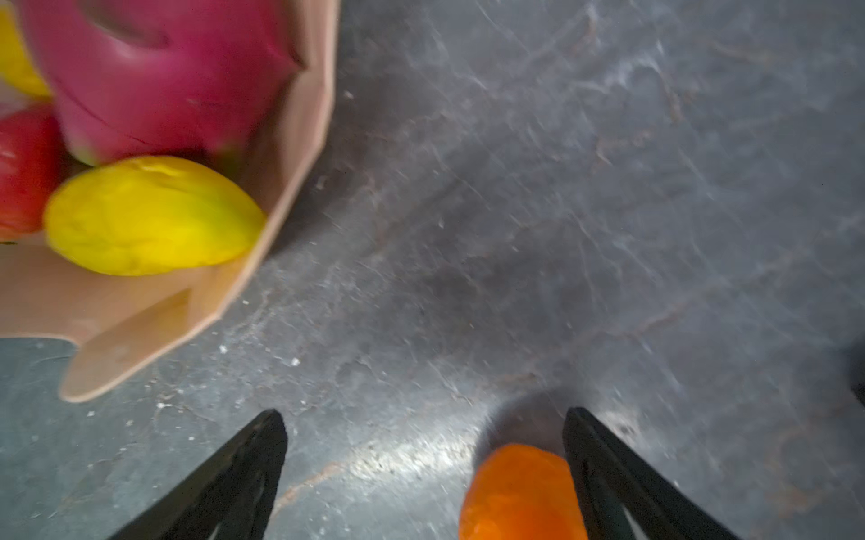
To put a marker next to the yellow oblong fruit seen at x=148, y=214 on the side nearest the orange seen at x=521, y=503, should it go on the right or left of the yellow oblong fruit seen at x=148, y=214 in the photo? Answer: Right
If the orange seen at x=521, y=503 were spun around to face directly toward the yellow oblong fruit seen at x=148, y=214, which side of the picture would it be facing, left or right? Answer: Left
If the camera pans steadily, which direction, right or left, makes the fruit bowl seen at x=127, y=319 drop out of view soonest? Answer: Right
